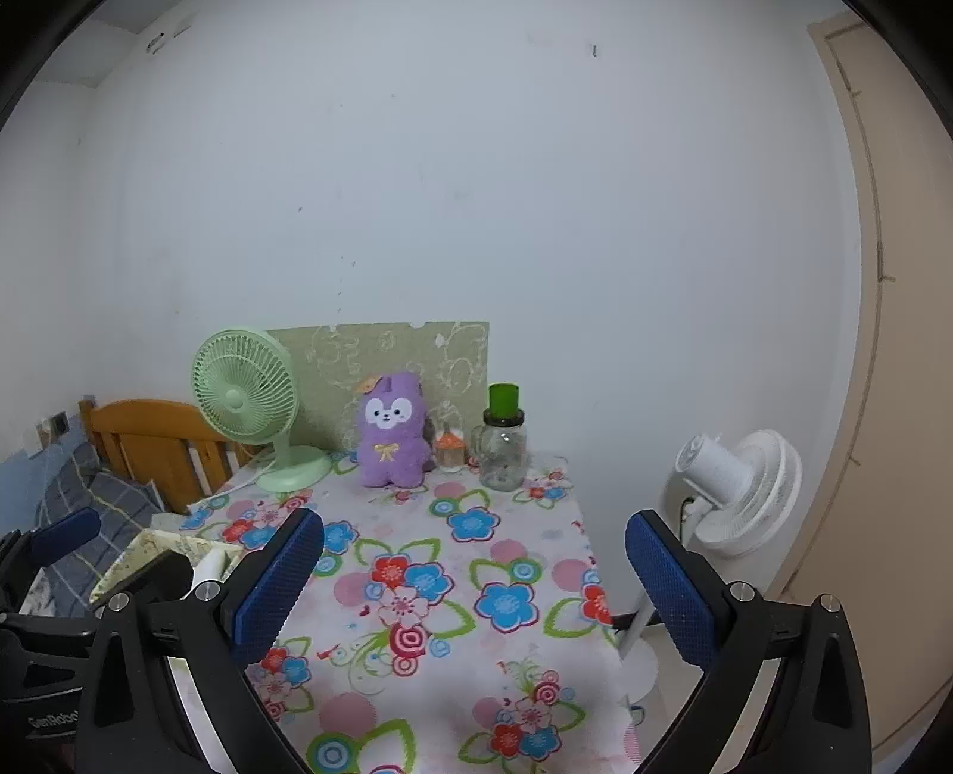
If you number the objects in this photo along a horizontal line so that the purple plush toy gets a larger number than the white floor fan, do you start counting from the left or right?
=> right
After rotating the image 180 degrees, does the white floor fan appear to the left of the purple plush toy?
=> yes
